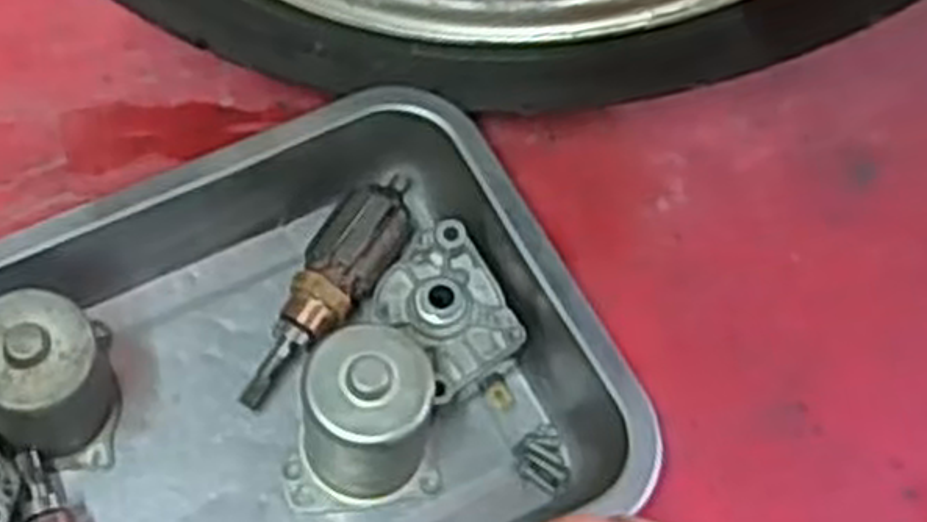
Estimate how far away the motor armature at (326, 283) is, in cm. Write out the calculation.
Endpoints: (402, 189), (240, 398)
Physical size ≈ 11.3 cm
Size in the image = sqrt((402 - 240)^2 + (398 - 189)^2) = 264 px
Focal length ≈ 1230 px
Distance = focal length * physical size / size in the image = 1230 * 11.3 / 264 = 52.6 cm
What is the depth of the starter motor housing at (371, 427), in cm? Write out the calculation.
Endpoints: (362, 321), (362, 509)
Physical size ≈ 7.3 cm
Size in the image = 509 - 321 = 188 px
Distance = focal length * physical size / size in the image = 1230 * 7.3 / 188 = 47.8 cm
